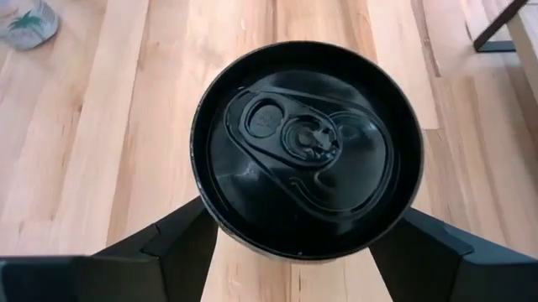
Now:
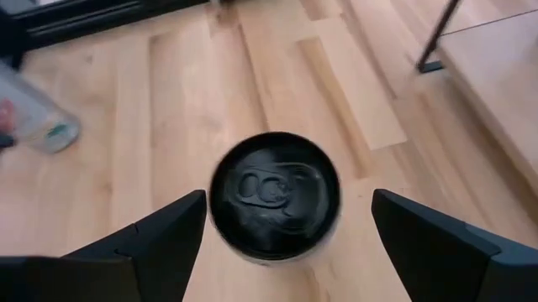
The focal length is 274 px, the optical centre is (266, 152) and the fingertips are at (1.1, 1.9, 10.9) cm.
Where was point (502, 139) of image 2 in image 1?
out of view
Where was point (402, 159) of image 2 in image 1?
[427, 149]
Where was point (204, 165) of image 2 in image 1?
[193, 103]
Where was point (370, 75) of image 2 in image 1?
[414, 41]
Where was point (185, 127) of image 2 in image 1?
[181, 54]
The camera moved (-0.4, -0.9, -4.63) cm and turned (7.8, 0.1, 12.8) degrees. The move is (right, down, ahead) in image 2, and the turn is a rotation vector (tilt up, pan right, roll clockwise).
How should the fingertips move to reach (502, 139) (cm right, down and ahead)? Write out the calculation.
Match in image 1: out of view, so can't triangulate
Depth ≈ 23.0 cm
Right of the camera ≈ 20.1 cm
Down from the camera ≈ -1.1 cm
From the fingertips = (right, down, depth) − fingertips = (20.1, -1.1, 23.0) − (1.1, 1.9, 10.9) = (19.0, -3.0, 12.1) cm
Between the fingers? no
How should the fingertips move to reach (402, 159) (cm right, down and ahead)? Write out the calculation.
Match in image 1: (427, 149)
Lens distortion: small
Corrected for the turn = (427, 149) rotated by (-7.8, -0.1, -12.8) degrees = (426, 150)
Disparity in x = 426 − 402 = 24 px
Pixels from centre = 426 − 266 = 160 px
Depth = (focal length × move right − pixels from centre × move ahead) ÷ disparity = (274 × (-0.4) − 160 × (-4.63)) ÷ 24 = (-109.6 − (-740.8)) ÷ 24 = 631.2 ÷ 24 = 26.3 cm
Right of the camera = (x − centre x) × depth ÷ focal length = (402 − 266) × 26.3 ÷ 274 = 13.1 cm
Down from the camera = (y − centre y) × depth ÷ focal length = (159 − 152) × 26.3 ÷ 274 = 0.7 cm
From the fingertips = (right, down, depth) − fingertips = (13.1, 0.7, 26.3) − (1.1, 1.9, 10.9) = (12.0, -1.2, 15.4) cm
Between the fingers? no
